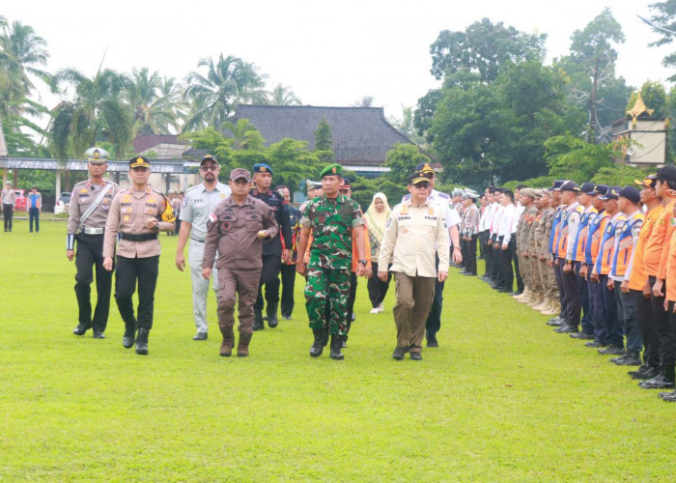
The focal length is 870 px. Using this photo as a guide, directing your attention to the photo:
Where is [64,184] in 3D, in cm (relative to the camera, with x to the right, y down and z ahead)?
(-2040, -428, 6469)

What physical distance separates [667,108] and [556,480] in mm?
42808

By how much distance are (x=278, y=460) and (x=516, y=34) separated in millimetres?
59294

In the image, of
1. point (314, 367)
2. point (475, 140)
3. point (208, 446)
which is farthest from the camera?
point (475, 140)

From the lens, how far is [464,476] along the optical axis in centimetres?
541

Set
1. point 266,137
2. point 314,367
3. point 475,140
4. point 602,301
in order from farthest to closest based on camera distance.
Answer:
point 266,137 → point 475,140 → point 602,301 → point 314,367

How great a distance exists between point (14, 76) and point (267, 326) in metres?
58.5

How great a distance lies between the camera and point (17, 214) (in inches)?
2211

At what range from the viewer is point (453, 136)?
128 feet

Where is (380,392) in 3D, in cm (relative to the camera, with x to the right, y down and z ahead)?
(38, 136, 780)

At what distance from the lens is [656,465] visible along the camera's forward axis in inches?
228

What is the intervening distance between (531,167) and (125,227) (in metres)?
31.4

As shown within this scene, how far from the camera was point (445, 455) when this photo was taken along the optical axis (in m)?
5.84

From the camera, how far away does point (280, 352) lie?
1009 centimetres

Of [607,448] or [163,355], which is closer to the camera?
[607,448]

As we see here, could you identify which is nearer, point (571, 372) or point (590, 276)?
point (571, 372)

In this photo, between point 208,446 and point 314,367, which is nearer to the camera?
point 208,446

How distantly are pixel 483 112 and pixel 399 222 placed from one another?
29343 mm

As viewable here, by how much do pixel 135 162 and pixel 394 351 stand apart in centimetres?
360

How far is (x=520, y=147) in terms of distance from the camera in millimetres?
38000

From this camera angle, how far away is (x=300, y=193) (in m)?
51.8

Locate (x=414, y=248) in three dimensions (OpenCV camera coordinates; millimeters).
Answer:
(860, 81, 9727)

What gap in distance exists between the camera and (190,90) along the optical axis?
234 ft
